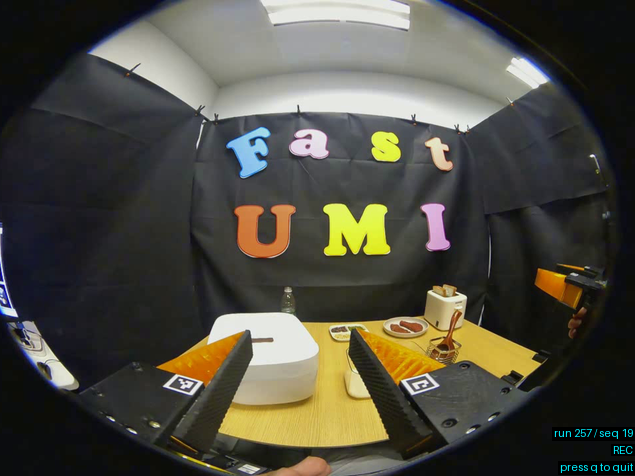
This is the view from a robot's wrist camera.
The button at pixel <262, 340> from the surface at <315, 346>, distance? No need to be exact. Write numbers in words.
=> eleven centimetres
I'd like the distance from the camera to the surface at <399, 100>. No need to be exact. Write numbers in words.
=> one hundred fourteen centimetres
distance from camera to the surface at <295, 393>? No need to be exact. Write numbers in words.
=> thirty-one centimetres
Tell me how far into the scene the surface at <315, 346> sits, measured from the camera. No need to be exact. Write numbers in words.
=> thirty-six centimetres
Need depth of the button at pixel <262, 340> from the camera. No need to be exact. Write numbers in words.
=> thirty-seven centimetres
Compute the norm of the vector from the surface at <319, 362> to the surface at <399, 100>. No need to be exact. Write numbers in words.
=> one hundred seventy-seven centimetres
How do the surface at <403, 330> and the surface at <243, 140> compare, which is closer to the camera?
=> the surface at <403, 330>
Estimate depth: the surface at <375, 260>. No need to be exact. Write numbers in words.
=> one hundred three centimetres
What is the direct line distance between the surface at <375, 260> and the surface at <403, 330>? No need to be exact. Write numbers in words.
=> forty-three centimetres
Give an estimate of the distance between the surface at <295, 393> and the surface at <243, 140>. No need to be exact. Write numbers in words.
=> one hundred thirty centimetres
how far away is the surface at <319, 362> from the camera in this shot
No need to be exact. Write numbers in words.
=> fifty-two centimetres
